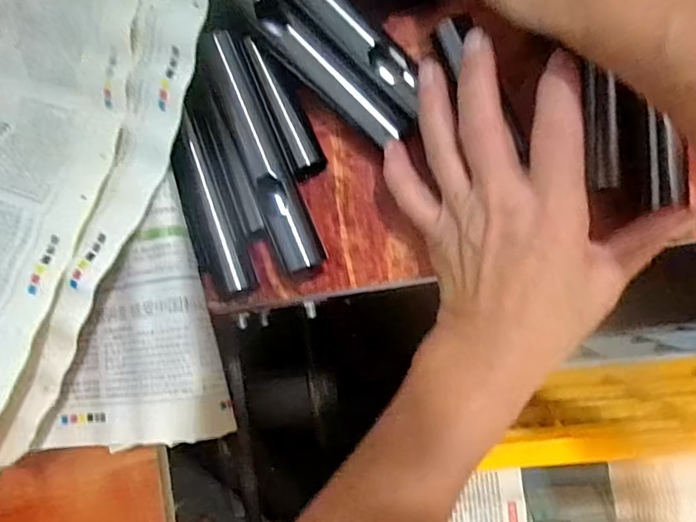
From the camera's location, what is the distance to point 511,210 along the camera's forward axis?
0.840ft

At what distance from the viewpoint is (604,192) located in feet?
0.969

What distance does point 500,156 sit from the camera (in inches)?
10.04

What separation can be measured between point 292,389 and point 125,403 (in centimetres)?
68.0

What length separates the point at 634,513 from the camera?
43.2 centimetres

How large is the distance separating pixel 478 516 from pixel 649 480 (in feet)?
0.447

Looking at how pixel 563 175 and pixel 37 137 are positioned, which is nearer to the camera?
pixel 563 175

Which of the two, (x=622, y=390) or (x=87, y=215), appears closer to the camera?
(x=87, y=215)

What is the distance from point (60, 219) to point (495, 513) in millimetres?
388

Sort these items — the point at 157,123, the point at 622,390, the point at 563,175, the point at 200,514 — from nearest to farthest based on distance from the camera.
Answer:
the point at 563,175, the point at 157,123, the point at 622,390, the point at 200,514

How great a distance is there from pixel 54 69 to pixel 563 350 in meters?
0.306

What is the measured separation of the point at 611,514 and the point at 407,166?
13.23 inches

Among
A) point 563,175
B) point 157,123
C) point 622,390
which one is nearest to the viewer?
point 563,175

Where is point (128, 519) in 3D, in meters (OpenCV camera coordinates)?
(-0.141, 0.166, 0.354)

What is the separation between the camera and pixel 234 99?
0.306 meters

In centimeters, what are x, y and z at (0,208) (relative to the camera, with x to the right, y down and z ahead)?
(-18.5, -2.8, 29.2)

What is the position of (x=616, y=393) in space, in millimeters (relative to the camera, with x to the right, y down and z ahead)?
(278, 136, 567)

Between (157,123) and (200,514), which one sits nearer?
(157,123)

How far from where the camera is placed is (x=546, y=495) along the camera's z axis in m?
0.444

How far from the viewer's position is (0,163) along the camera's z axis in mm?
302

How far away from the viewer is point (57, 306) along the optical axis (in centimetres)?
28.7

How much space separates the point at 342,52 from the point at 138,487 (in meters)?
0.297

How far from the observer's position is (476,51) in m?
0.262
